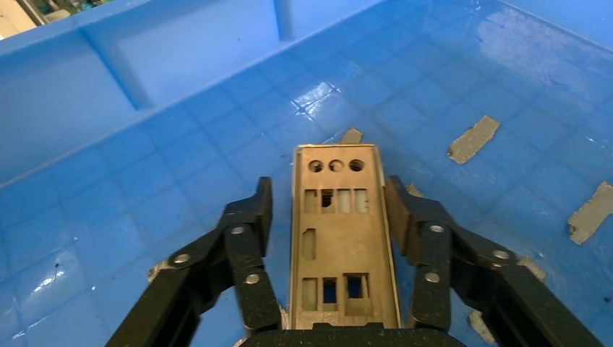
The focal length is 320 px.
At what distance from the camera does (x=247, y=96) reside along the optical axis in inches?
9.08

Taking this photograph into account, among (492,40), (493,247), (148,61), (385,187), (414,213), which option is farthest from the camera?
(492,40)

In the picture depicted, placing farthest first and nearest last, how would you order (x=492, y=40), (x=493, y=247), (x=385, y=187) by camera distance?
(x=492, y=40) > (x=385, y=187) > (x=493, y=247)

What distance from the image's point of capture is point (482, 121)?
8.08 inches

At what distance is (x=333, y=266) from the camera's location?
0.471 ft

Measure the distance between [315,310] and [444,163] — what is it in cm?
11.6

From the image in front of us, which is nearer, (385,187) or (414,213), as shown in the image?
(414,213)

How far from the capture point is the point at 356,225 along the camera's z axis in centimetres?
15.5

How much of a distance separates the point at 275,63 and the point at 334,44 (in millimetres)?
53

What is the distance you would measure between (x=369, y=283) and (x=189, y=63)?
18.4 cm

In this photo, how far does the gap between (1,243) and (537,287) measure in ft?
0.823

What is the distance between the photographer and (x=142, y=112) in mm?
218

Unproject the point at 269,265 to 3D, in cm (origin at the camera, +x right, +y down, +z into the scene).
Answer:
(-1.9, 4.5, 16.1)

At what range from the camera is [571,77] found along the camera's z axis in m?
0.222

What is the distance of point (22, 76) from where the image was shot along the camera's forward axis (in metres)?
0.166

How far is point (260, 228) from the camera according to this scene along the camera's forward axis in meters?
0.126

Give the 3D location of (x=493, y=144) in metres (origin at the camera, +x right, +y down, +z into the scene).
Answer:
(0.116, -0.020, 0.194)

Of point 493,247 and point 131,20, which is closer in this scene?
point 493,247

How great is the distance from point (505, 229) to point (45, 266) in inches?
9.57

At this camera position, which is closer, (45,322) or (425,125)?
(45,322)

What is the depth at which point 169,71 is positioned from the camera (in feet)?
0.694

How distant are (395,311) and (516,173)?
0.115 m

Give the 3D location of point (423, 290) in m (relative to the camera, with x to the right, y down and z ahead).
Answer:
(0.033, 0.032, 0.088)
